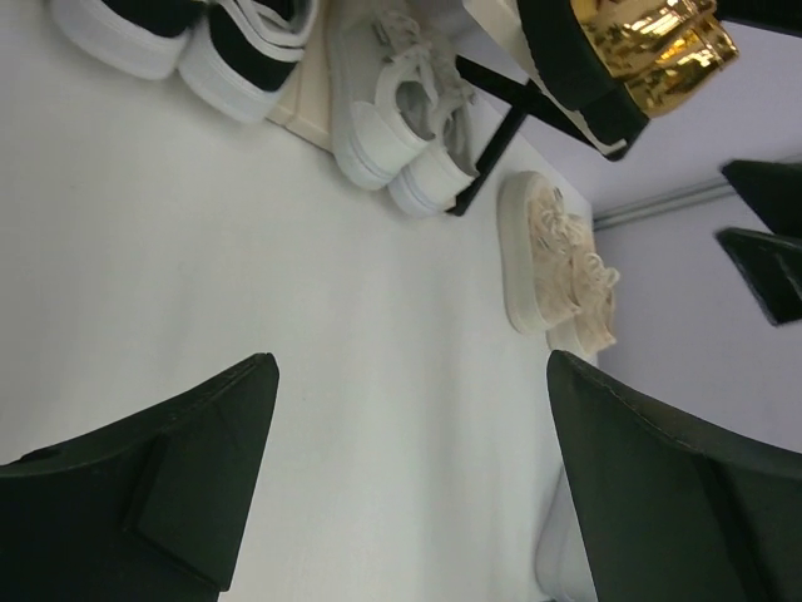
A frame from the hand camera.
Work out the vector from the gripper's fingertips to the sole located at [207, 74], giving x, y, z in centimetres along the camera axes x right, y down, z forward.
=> (-14.2, -18.0, 19.4)
